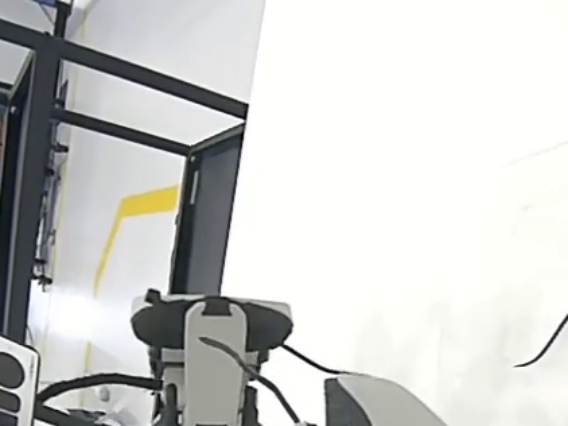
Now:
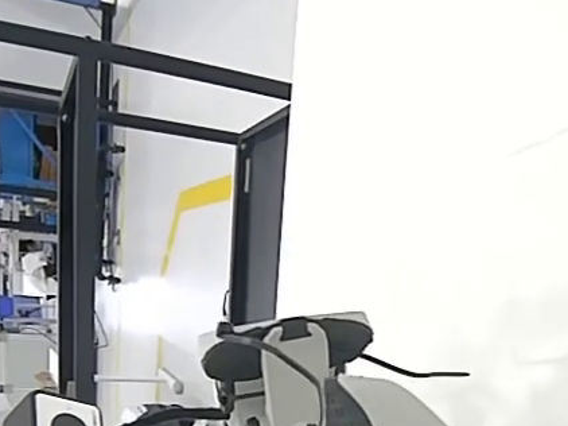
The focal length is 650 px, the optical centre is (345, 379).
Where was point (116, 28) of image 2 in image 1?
[70, 28]
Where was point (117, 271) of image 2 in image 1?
[49, 272]
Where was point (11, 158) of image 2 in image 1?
out of view
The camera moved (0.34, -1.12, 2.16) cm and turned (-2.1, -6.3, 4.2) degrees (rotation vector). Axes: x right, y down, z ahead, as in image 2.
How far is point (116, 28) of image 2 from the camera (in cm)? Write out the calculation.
Same point in image 1: (70, 28)
Lens distortion: too large to triangulate
Depth ~ 350.2 cm
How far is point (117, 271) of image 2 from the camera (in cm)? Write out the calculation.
Same point in image 1: (49, 272)
Lens distortion: small
Corrected for the turn = (49, 272) rotated by (2.1, 6.3, -4.2) degrees = (122, 271)
Shift in x = 122 - 117 = 5 px, too small to triangulate
Depth ~ 395.1 cm
